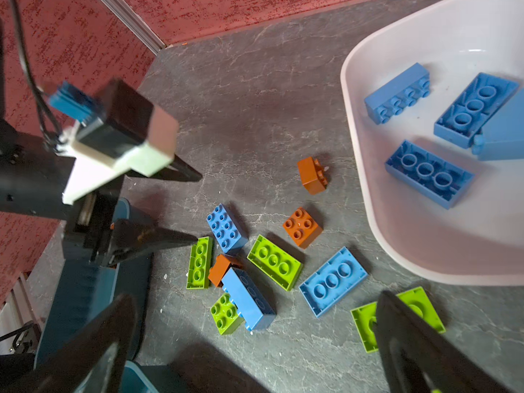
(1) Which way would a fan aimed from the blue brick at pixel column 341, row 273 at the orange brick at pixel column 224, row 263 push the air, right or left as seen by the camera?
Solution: left
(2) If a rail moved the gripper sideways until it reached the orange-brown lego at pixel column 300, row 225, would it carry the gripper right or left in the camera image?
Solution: right
